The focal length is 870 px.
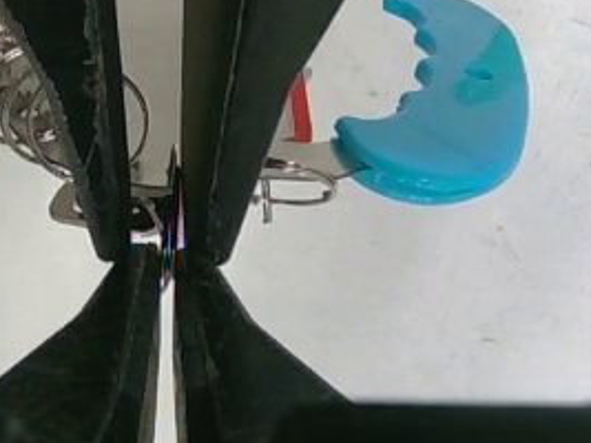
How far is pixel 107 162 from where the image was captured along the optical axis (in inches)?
4.30

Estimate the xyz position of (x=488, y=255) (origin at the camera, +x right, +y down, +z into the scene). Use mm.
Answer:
(90, 16, 434)

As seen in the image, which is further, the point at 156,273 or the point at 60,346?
the point at 156,273

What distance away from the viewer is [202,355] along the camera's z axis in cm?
9.5

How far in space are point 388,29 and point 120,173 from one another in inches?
10.77

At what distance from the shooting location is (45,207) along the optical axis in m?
0.397

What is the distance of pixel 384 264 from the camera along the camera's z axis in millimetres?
431

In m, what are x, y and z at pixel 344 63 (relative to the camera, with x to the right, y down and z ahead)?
(0.020, -0.068, 0.375)

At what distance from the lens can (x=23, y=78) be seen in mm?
158

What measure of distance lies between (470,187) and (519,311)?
28.7cm

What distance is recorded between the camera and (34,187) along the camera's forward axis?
0.391m

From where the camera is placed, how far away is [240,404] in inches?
3.20

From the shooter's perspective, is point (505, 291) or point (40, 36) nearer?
point (40, 36)

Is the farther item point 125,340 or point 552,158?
point 552,158

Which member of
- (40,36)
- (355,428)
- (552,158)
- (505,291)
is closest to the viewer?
(355,428)

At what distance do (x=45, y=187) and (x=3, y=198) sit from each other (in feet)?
0.070

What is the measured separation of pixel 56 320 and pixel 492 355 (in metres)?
0.222

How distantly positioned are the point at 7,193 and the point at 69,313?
72 millimetres

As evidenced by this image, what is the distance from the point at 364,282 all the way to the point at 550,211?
92 mm

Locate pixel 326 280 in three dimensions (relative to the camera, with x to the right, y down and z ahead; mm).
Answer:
(14, 28, 433)

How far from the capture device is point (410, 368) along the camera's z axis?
46.6 cm

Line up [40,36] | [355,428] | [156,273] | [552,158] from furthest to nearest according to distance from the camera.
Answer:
[552,158] → [156,273] → [40,36] → [355,428]

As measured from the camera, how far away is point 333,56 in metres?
0.373
